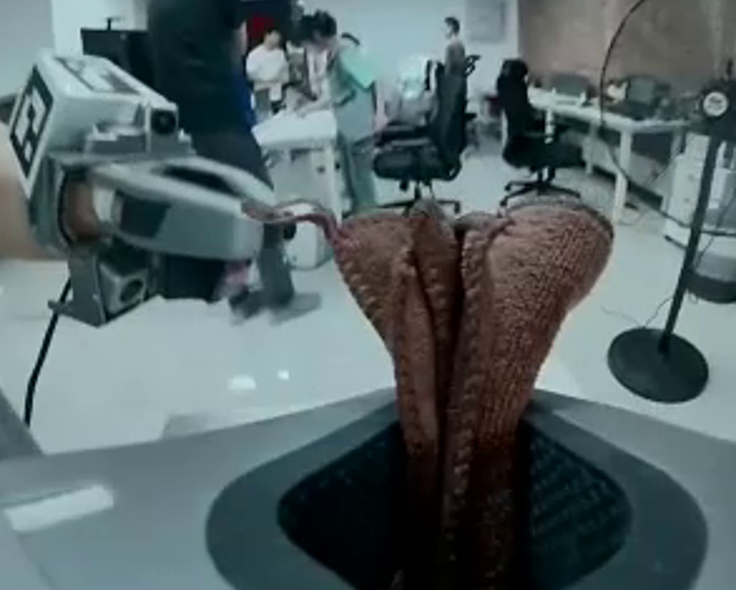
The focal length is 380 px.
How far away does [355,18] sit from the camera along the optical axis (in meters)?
4.136

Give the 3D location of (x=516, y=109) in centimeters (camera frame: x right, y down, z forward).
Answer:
(113.0, -144.9, 256.5)

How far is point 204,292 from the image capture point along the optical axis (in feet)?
0.856

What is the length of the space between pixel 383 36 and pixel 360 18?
0.379 meters

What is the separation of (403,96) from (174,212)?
3.914 m

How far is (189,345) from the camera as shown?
1.865 meters

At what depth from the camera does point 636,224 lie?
2.157 meters

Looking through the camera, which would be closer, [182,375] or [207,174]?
[207,174]

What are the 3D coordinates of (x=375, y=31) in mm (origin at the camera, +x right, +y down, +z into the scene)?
(-62, -3370, 4207)

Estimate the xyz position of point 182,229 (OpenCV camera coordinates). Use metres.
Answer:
(-0.090, -0.028, 0.180)

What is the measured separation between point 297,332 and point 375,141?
3.991 ft

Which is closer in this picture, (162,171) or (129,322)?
(162,171)

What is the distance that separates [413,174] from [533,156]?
1.050 meters

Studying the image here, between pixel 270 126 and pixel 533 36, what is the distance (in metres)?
3.671

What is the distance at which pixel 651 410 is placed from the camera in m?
1.114

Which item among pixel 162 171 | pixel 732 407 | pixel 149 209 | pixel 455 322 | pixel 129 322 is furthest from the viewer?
pixel 129 322

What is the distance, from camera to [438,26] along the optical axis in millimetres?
4113

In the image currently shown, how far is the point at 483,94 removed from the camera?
14.623 feet

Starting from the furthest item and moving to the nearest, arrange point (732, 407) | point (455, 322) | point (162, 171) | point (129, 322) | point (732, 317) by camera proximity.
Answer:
point (129, 322) → point (732, 317) → point (732, 407) → point (162, 171) → point (455, 322)

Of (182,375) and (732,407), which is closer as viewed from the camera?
(732,407)

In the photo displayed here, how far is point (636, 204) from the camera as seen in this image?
239.8cm

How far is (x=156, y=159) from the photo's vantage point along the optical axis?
0.224 meters

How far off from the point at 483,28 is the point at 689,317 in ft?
15.117
